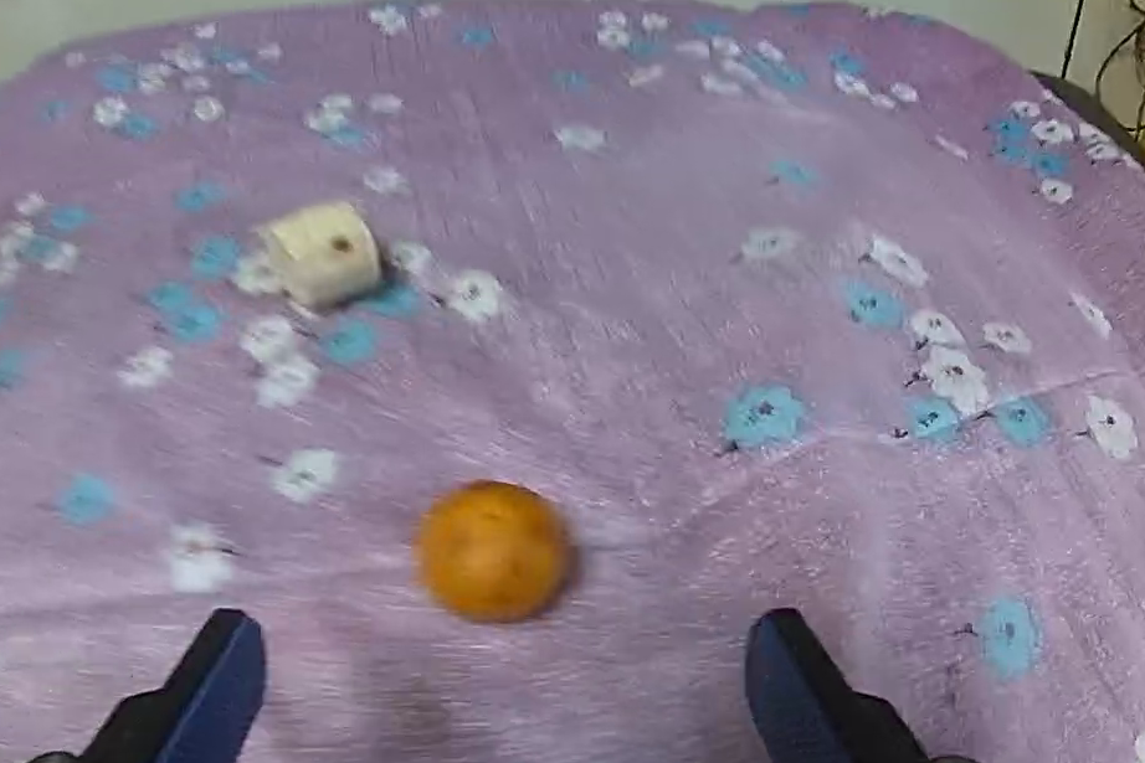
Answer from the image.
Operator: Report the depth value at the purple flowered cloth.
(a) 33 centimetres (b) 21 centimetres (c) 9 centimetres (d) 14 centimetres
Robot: b
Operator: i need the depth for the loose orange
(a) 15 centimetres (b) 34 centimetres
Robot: a
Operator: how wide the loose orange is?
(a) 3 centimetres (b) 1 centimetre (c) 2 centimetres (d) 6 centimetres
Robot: a
